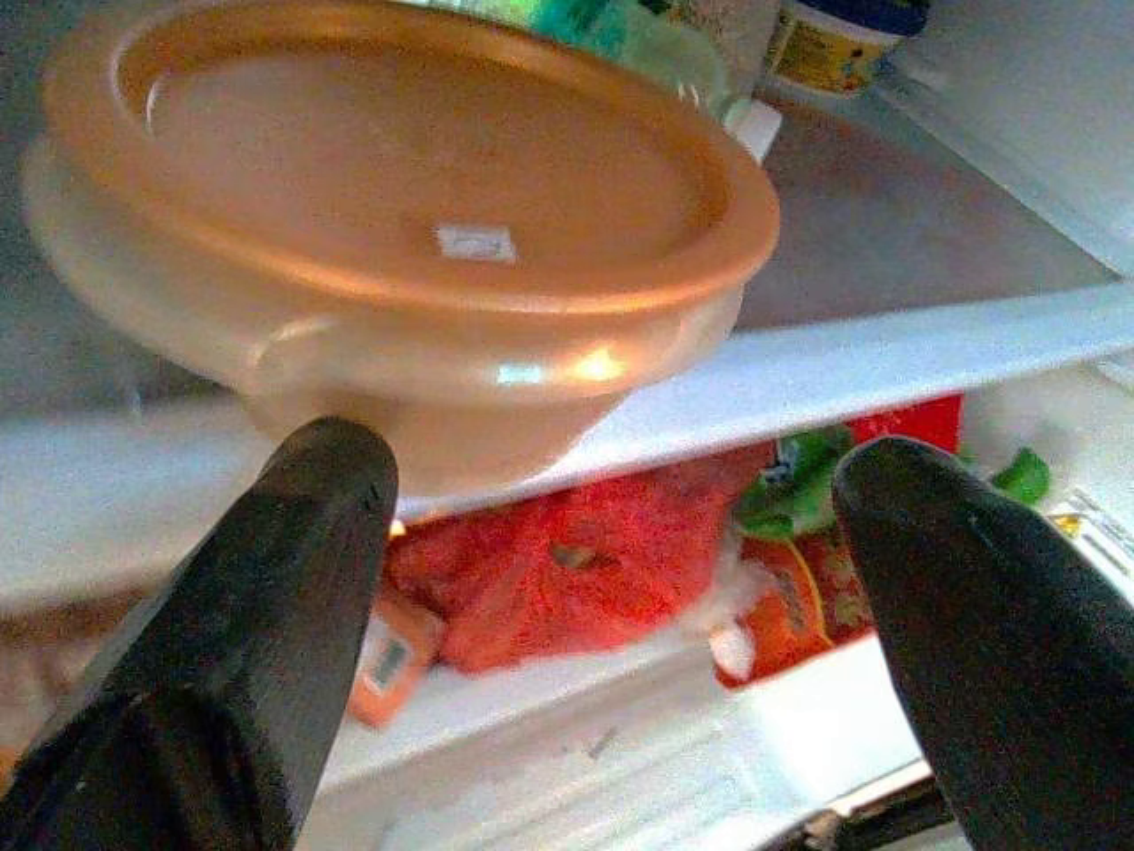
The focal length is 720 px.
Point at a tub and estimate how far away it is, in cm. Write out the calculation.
Pixel: (410, 231)
Edges: (44, 76), (693, 361)
Size in pixels = sqrt((693 - 44)**2 + (361 - 76)**2) = 709 px
Physical size ~ 10.6 cm
Distance = focal length * physical size / size in pixels = 720 * 10.6 / 709 = 10.8 cm
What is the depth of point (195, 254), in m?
0.089
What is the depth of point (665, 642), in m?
0.350
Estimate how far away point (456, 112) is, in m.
0.148
